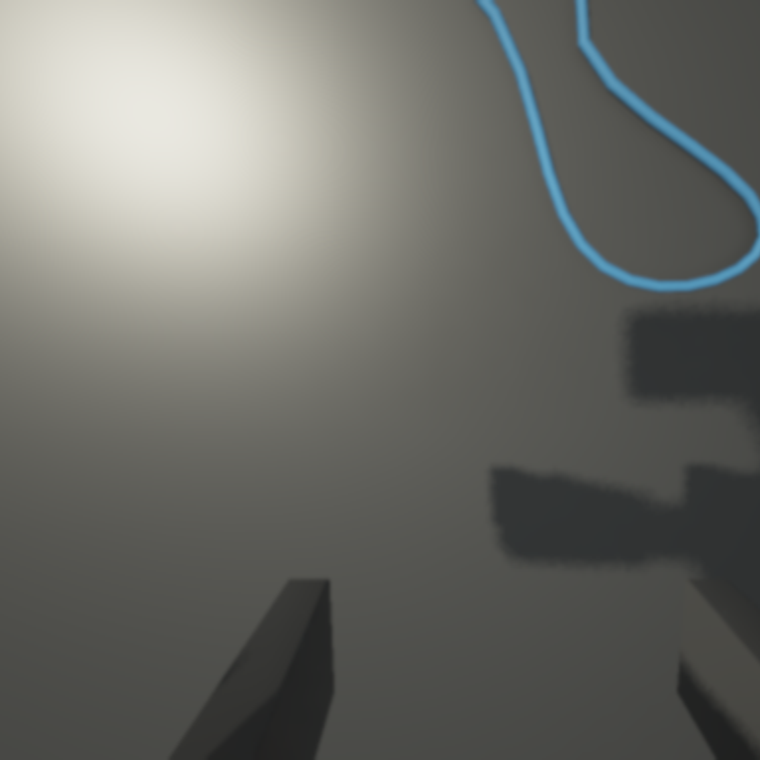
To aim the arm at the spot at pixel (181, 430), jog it 0.104 m left and 0.013 m up.
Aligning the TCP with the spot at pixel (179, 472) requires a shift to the left.
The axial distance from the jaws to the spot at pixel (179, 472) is 0.093 m.
